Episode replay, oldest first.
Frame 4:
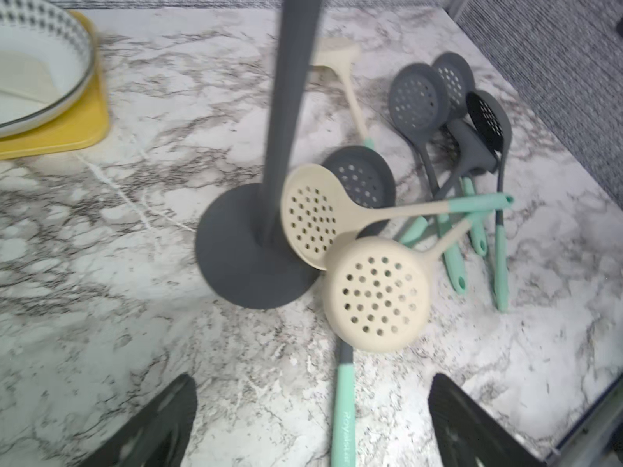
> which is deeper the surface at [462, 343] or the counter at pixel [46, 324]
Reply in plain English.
The surface at [462, 343] sits farther back.
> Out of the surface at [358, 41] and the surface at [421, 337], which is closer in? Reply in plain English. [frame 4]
Pretty sure it's the surface at [421, 337].
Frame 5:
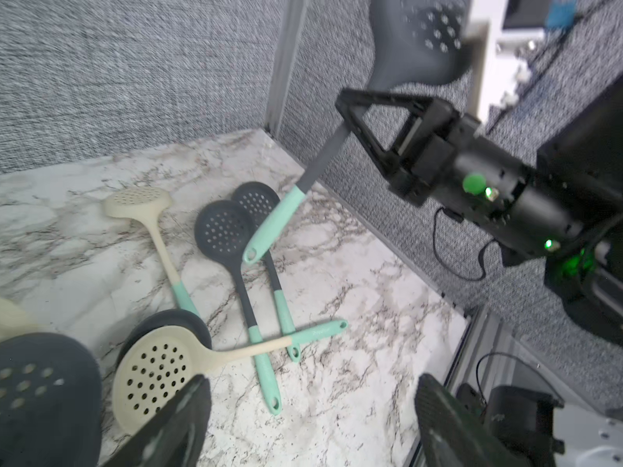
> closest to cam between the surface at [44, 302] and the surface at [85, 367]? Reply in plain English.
It looks like the surface at [85, 367] is nearer.
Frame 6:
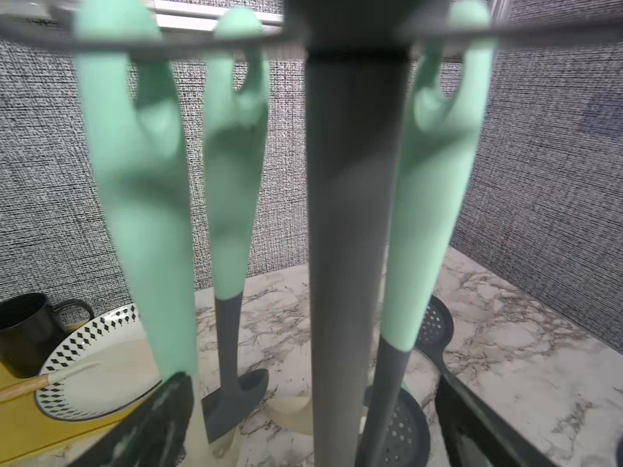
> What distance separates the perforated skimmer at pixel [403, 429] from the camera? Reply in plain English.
It's 336 mm away.
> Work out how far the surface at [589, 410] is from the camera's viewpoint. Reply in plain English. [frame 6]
The depth is 387 mm.
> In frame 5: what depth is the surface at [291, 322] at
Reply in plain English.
Approximately 398 mm.
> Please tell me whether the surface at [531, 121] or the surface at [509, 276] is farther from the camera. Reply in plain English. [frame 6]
Farther: the surface at [509, 276]
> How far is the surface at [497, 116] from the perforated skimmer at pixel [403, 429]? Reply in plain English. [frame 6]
Roughly 695 mm in a straight line.
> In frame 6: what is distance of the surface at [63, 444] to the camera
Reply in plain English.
323 mm.
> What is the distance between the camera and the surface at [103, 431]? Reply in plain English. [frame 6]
338 mm, roughly.
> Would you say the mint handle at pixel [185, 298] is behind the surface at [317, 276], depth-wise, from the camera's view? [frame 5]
No.
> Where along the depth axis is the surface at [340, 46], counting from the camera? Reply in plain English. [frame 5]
That's 588 mm.
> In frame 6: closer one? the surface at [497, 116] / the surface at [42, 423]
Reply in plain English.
It looks like the surface at [42, 423] is nearer.
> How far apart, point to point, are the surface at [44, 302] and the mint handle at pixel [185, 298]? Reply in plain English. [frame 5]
Straight line: 163 mm.
